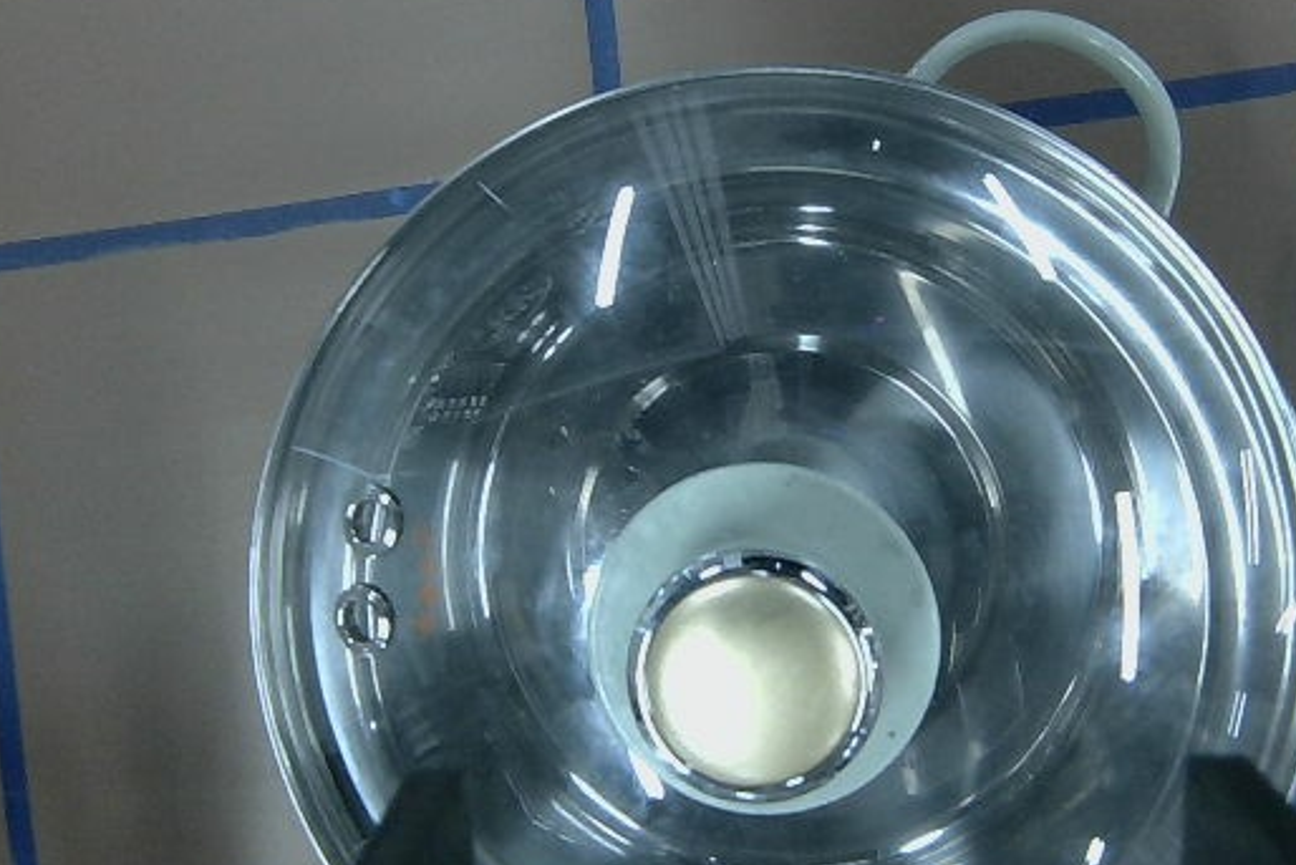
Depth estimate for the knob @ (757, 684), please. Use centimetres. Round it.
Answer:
~20cm
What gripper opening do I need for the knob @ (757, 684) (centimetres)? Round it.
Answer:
~7cm
